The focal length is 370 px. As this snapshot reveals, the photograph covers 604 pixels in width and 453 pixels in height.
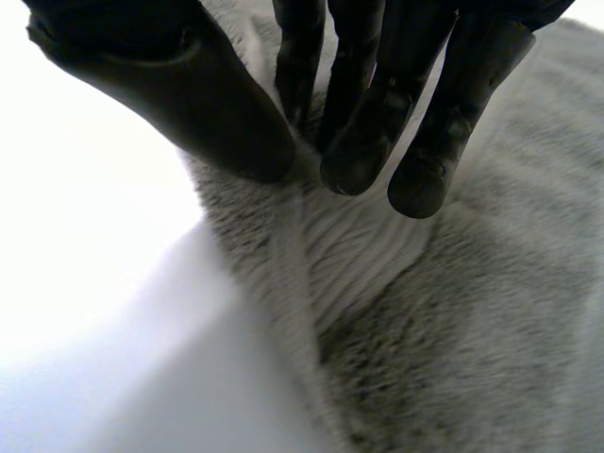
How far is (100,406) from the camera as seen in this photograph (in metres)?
0.140

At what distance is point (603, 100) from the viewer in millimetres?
232

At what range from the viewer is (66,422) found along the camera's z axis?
0.137 meters

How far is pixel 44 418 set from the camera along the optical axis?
0.448 ft
